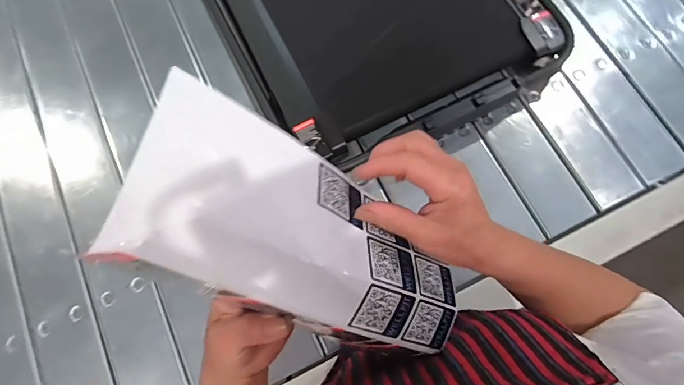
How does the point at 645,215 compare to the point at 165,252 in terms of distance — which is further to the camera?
the point at 645,215

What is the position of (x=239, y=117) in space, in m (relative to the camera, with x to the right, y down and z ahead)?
(-0.058, -0.043, 0.224)

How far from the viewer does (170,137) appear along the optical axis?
0.194 meters

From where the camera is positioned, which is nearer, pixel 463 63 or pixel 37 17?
pixel 463 63

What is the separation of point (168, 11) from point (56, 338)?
0.630 metres

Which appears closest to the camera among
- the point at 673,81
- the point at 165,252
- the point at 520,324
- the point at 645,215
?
the point at 165,252

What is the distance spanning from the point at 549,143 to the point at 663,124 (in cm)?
20.8

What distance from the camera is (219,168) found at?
0.208 meters

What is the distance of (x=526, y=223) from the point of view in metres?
0.649

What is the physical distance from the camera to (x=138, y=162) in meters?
0.184

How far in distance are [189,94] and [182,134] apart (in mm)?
24

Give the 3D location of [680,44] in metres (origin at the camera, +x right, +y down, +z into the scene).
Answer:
(0.644, -0.282, 0.723)

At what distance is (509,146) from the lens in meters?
0.673

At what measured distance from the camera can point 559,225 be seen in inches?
24.92

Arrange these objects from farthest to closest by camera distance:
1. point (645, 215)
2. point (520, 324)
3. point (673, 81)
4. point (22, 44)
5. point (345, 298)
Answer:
1. point (22, 44)
2. point (673, 81)
3. point (645, 215)
4. point (520, 324)
5. point (345, 298)

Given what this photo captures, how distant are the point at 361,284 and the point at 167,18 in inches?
30.36

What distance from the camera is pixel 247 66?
696 mm

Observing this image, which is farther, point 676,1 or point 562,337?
point 676,1

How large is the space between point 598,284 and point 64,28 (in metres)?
1.004

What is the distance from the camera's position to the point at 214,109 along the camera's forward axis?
0.704ft

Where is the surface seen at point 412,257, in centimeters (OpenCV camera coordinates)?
(5.7, 5.2, 31.3)

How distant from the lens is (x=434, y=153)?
275 mm

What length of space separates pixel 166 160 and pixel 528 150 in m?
0.640
